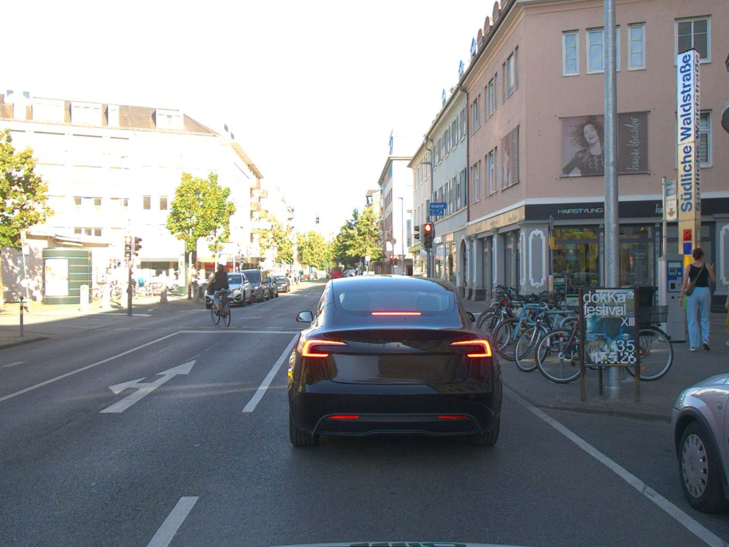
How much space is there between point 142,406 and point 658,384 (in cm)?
645

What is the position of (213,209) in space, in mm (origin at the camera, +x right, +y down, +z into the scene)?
(-9106, -3680, 44361)

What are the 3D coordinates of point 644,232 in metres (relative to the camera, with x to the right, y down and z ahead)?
(11.53, -1.63, 30.21)

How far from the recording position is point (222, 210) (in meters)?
51.7

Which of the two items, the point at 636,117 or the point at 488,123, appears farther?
the point at 488,123

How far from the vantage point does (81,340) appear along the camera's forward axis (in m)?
18.0

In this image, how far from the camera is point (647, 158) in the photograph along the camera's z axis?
2599cm

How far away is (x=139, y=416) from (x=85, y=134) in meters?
77.7

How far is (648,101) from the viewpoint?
85.3ft

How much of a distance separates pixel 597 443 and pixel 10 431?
5.58 metres

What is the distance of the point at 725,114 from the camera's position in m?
10.9

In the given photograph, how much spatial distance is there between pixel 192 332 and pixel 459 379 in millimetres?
14352

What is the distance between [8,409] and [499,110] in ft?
87.9

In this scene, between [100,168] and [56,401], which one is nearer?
[56,401]

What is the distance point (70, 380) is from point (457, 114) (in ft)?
118

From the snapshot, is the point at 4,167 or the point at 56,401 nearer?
the point at 56,401

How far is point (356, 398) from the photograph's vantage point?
18.8 ft

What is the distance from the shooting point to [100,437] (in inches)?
268

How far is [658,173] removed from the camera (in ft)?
84.9

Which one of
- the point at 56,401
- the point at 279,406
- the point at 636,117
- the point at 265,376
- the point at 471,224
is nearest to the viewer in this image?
the point at 279,406

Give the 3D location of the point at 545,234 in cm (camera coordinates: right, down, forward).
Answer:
(667, -137, 2711)

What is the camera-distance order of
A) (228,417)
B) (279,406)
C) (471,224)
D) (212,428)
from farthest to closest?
(471,224) → (279,406) → (228,417) → (212,428)

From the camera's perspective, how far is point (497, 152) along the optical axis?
3288 centimetres
